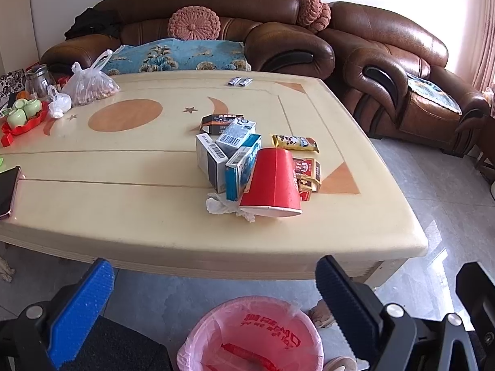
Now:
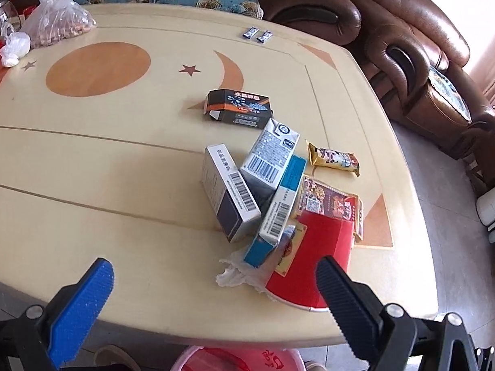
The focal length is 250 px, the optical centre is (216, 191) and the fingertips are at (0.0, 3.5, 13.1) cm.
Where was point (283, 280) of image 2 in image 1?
[248, 194]
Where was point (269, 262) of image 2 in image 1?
[240, 191]
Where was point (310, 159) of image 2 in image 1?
[273, 143]
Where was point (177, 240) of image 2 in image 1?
[182, 195]
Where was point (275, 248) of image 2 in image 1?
[239, 176]
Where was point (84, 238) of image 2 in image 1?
[121, 199]
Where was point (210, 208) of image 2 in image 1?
[204, 177]
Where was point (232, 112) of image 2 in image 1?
[217, 125]
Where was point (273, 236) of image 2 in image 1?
[234, 164]
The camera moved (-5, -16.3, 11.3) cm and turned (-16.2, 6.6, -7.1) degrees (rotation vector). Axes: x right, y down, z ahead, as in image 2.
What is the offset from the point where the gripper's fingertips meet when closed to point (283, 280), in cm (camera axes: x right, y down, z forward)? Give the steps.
Same point in image 1: (248, 194)
Lens distortion: small
With the camera's turn undone = (248, 194) rotated by (16.2, -6.6, 7.1) degrees = (223, 124)
Parallax in y = 124 - 280 = -156 px
Pixels from centre = 124 - 191 = -67 px
Depth = (focal length · move down - pixels from centre · move ahead) / parallax = (250 · (-16.3) - (-67) · 11.3) / (-156) = (-4075 - (-757.1)) / (-156) = -3317.9 / (-156) = 21.3 cm
Right of the camera ≈ 6.2 cm
Down from the camera ≈ 8.2 cm
Offset = (right, down, depth) - fingertips = (6.2, 8.2, 21.3) - (0.0, 3.5, 13.1) = (6.2, 4.7, 8.2) cm
If I closed now, would that point be between the fingertips? no
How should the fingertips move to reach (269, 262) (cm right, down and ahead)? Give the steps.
Same point in image 1: (240, 191)
Lens distortion: small
With the camera's turn undone = (240, 191) rotated by (16.2, -6.6, 7.1) degrees = (216, 120)
Parallax in y = 120 - 262 = -142 px
Pixels from centre = 120 - 191 = -71 px
Depth = (focal length · move down - pixels from centre · move ahead) / parallax = (250 · (-16.3) - (-71) · 11.3) / (-142) = (-4075 - (-802.3)) / (-142) = -3272.7 / (-142) = 23.0 cm
Right of the camera ≈ 5.1 cm
Down from the camera ≈ 6.9 cm
Offset = (right, down, depth) - fingertips = (5.1, 6.9, 23.0) - (0.0, 3.5, 13.1) = (5.1, 3.4, 9.9) cm
If I closed now, would that point be between the fingertips? no
